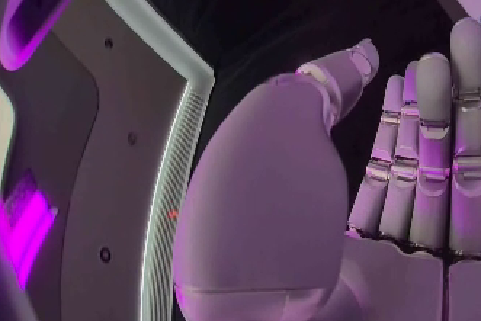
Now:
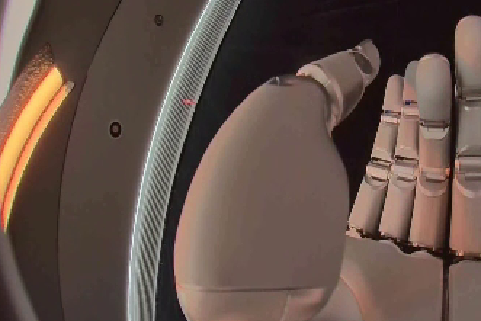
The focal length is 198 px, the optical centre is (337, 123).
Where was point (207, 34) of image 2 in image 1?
[181, 143]
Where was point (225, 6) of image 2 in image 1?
[194, 112]
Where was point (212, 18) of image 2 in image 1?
[184, 126]
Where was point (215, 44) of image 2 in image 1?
[191, 151]
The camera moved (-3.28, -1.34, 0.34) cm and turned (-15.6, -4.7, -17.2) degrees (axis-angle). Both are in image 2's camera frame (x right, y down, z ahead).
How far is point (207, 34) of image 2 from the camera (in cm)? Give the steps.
Same point in image 1: (181, 143)
Lens distortion: too large to triangulate
Depth by eye ≈ 135.3 cm
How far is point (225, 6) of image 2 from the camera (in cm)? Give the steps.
Same point in image 1: (194, 112)
Lens distortion: too large to triangulate
Depth by eye ≈ 144.8 cm
